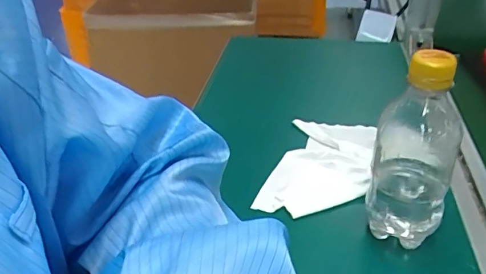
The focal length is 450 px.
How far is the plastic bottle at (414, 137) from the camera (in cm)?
36.9
